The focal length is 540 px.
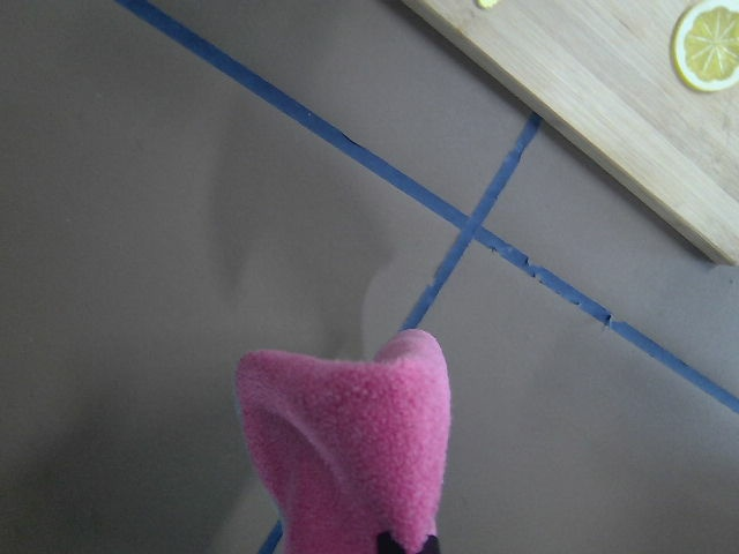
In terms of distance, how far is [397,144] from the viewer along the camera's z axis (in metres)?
0.335

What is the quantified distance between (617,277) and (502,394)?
116 mm

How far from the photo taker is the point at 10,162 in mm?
294

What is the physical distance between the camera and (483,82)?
341 millimetres

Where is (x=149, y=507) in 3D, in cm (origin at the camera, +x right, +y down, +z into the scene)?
(-13.9, 14.3, 33.7)

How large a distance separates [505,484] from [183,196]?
29.4cm

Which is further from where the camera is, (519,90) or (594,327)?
(594,327)

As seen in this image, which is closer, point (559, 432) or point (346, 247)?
point (346, 247)

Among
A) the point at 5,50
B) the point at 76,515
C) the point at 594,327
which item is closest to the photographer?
the point at 5,50

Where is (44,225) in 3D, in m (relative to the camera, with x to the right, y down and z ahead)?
(-0.183, -0.031, 0.302)

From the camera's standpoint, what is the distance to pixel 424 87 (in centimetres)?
33.4

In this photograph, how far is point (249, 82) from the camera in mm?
313

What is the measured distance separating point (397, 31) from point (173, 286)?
20.5 centimetres

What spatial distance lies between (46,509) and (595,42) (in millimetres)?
444

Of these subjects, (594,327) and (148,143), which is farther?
(594,327)

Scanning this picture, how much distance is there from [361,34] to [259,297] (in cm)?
17.1

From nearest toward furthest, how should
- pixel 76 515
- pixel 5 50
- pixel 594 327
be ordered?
pixel 5 50, pixel 76 515, pixel 594 327

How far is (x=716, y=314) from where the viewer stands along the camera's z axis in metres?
0.402

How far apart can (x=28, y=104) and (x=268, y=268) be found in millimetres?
158

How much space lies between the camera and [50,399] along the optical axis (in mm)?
315

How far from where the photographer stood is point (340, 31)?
12.57 inches

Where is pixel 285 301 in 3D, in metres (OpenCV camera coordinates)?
(-0.053, 0.014, 0.336)

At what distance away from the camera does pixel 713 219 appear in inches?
14.61
